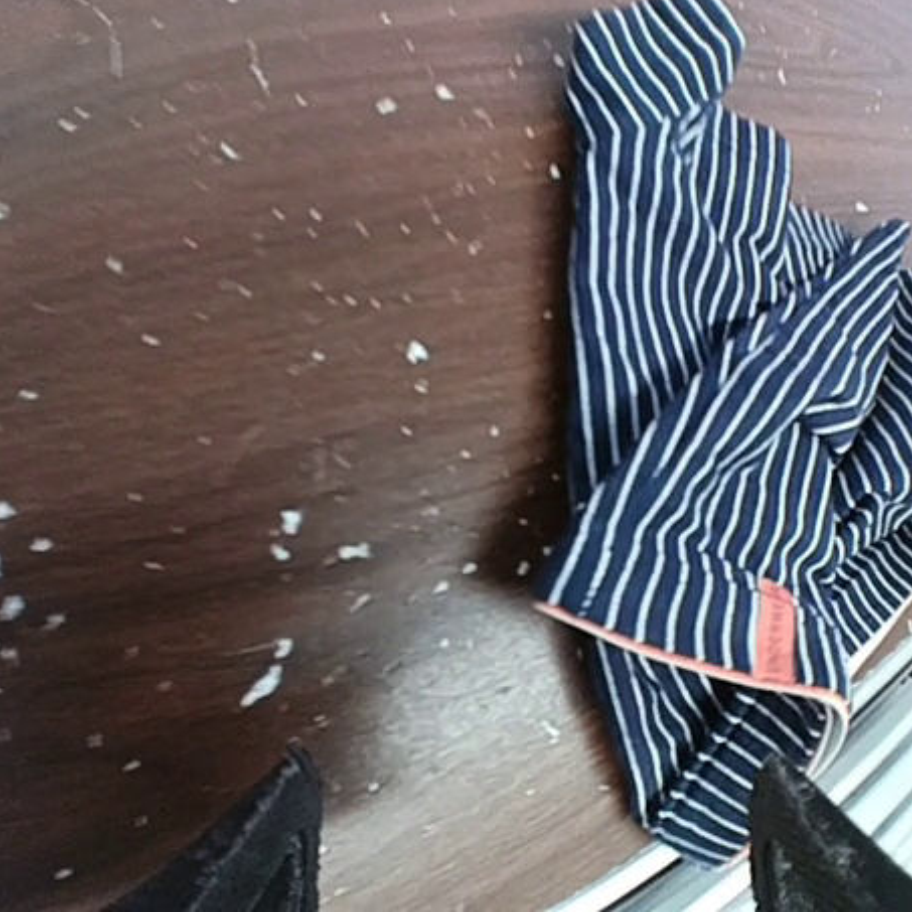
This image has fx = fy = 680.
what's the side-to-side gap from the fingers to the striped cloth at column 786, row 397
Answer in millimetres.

71 mm to the right

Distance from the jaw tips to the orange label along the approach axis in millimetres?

~67 mm

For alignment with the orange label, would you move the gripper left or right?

right

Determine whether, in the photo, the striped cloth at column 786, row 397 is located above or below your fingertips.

above

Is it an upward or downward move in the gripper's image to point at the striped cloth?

up

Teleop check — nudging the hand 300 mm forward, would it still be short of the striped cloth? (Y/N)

N

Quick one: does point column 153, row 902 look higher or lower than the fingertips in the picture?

lower

